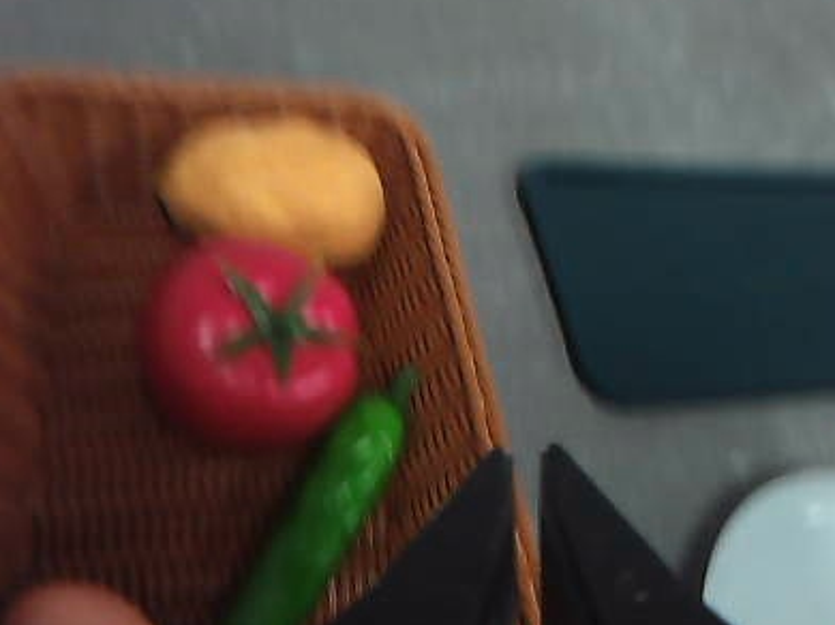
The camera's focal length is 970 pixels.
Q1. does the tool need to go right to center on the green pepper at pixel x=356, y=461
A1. Nope.

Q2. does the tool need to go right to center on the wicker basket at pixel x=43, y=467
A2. Nope.

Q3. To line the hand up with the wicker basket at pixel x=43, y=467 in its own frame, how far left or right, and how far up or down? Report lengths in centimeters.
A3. 18.1 cm to the left, 13.5 cm down.

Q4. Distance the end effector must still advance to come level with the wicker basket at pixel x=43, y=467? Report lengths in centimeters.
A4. 20.6 cm.

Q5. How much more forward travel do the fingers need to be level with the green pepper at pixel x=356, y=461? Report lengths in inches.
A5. 8.4 in.

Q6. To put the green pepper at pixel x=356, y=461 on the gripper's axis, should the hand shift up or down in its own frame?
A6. Down.

